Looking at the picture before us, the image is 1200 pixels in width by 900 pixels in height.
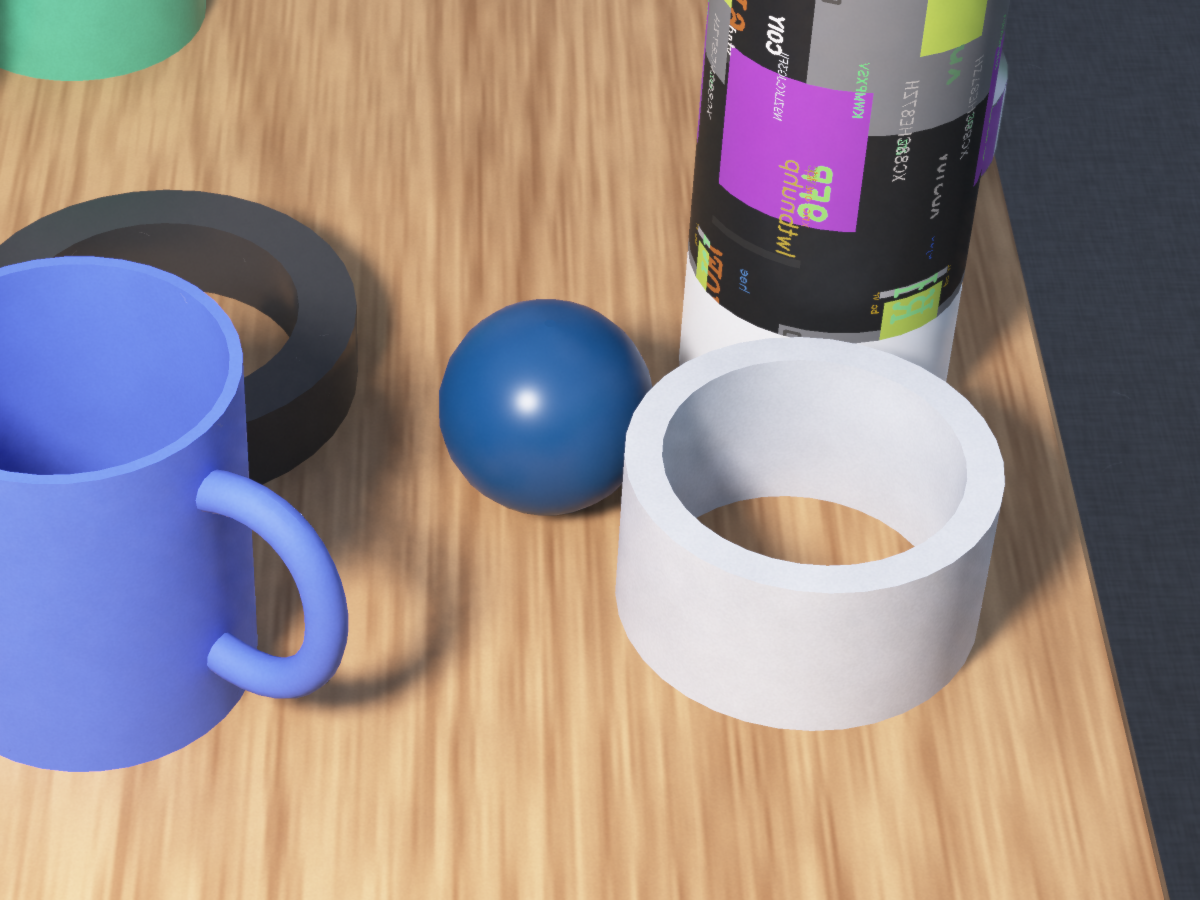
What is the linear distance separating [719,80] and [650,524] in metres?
0.119

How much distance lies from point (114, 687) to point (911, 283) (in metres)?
0.233

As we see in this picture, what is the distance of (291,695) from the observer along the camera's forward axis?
66.5 centimetres

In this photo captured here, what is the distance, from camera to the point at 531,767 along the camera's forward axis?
0.686 m

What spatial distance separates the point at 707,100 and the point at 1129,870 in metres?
0.222

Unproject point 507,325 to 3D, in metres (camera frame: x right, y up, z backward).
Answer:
(-0.024, 0.032, -0.725)

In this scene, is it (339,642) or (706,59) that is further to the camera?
(706,59)

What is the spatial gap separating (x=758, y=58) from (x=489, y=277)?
0.152m

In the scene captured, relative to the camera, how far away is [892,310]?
0.745m

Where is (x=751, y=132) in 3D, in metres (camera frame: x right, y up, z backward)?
(0.038, 0.080, -0.716)

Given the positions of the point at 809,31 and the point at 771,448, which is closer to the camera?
the point at 809,31

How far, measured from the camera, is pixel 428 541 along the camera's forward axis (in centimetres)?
74.3

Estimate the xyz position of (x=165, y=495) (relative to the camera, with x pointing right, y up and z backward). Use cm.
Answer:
(-9.7, -1.0, -63.1)

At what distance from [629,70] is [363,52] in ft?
0.282

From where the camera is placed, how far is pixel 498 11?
3.056 ft

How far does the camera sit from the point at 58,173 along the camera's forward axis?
0.855 m

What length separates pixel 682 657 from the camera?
27.53 inches

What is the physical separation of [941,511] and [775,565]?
7.4 cm

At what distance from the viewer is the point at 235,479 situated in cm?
63.7

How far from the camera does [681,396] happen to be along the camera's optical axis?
0.718m
